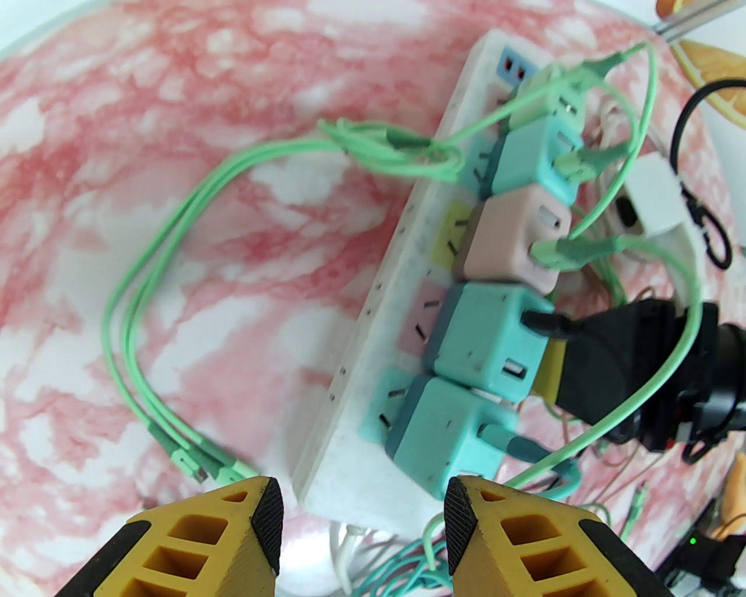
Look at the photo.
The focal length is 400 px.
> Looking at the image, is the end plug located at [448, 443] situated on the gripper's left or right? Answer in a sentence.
To center on the end plug located at [448, 443], the arm must translate right.
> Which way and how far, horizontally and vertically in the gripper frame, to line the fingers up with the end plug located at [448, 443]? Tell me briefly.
You'd move 37 millimetres to the right and 21 millimetres down.
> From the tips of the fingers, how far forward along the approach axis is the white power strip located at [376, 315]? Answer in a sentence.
Counting only the direction the gripper points, the white power strip located at [376, 315] is ahead of the jaw tips by 85 millimetres.
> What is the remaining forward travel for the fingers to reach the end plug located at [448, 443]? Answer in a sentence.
The forward distance from the fingertips along the tool axis to the end plug located at [448, 443] is 30 millimetres.
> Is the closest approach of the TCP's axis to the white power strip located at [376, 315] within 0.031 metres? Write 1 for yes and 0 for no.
1
